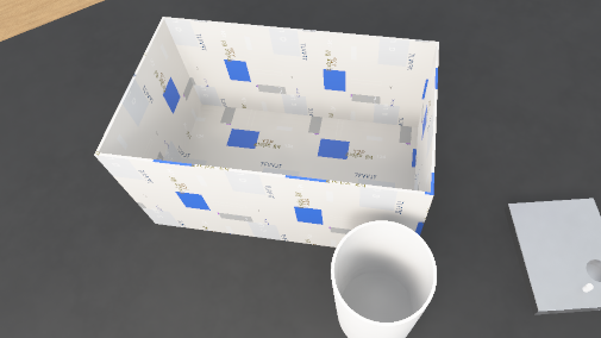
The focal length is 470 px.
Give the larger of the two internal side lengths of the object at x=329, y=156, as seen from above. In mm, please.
295

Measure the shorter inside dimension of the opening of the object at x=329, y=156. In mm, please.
172

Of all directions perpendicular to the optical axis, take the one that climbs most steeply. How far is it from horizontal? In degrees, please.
29

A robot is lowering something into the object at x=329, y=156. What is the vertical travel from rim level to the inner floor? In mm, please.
156

